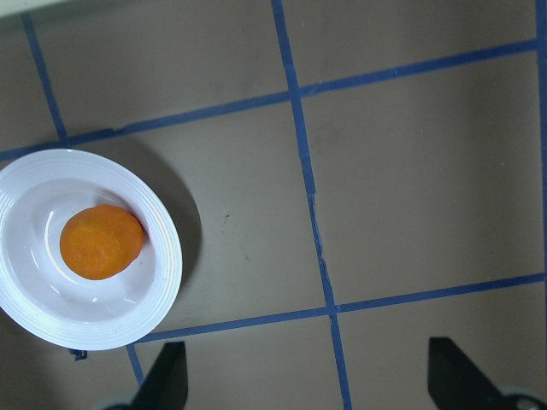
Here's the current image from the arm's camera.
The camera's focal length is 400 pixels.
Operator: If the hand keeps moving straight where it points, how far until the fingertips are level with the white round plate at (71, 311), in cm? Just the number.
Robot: 27.9
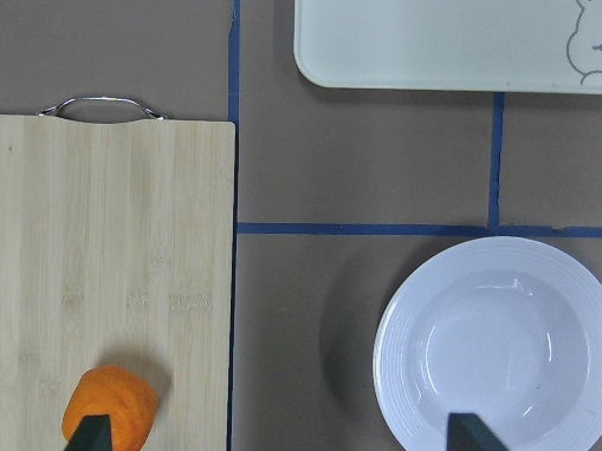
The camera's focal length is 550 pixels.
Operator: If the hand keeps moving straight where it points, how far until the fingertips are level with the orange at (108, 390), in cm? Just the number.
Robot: 27.9
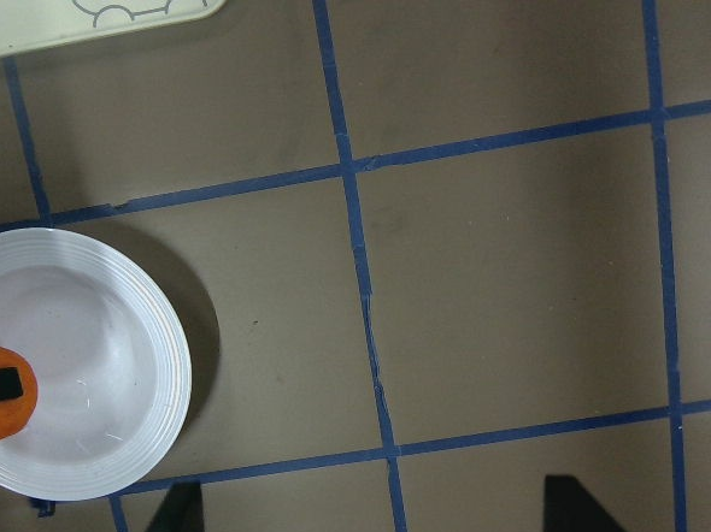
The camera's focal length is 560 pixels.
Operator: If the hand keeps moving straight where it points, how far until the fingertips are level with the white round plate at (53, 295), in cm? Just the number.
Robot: 29.3
